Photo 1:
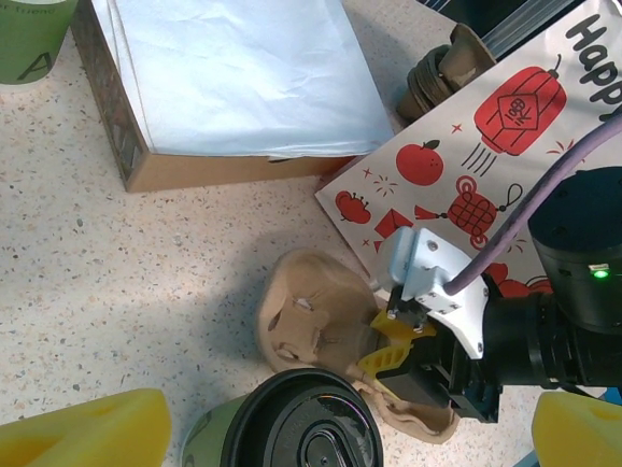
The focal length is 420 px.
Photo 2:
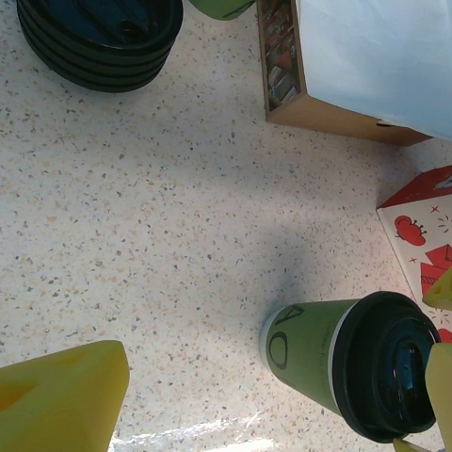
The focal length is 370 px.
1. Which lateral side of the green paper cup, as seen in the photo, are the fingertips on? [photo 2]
Left
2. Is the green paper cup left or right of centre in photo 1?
Left
